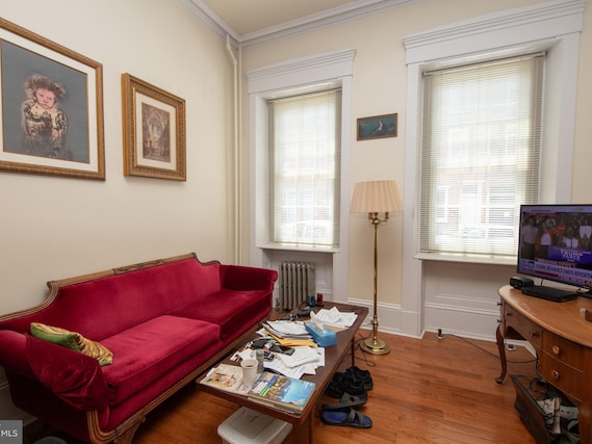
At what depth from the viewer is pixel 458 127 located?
2.99 m

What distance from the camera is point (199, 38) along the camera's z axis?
3.11m

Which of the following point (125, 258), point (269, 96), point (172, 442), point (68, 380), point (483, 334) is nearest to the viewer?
point (68, 380)

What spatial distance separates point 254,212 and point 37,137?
7.31 feet

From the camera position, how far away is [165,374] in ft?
5.63

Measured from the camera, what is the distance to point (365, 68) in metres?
3.11

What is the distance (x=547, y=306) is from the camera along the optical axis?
1.80m

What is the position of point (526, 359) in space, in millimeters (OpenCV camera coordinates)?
(1940, 1158, 2588)

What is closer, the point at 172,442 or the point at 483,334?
the point at 172,442

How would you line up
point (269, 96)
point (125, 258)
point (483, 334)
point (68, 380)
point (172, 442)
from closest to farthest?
point (68, 380) < point (172, 442) < point (125, 258) < point (483, 334) < point (269, 96)

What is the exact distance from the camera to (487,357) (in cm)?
261

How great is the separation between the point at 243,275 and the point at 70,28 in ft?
7.80

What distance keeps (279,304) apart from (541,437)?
8.45ft

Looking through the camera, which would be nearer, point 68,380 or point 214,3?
point 68,380

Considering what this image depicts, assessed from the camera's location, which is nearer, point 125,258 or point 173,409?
point 173,409

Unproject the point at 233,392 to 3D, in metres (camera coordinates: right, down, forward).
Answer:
(-0.29, 0.79, 1.36)

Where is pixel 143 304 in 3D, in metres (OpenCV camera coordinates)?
(-1.17, 0.63, 2.21)

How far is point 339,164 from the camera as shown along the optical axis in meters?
3.48

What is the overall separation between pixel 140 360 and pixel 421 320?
8.71ft

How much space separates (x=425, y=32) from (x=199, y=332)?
3.26m

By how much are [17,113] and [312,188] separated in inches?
106

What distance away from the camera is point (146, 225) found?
8.30ft

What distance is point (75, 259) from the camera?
1997 mm
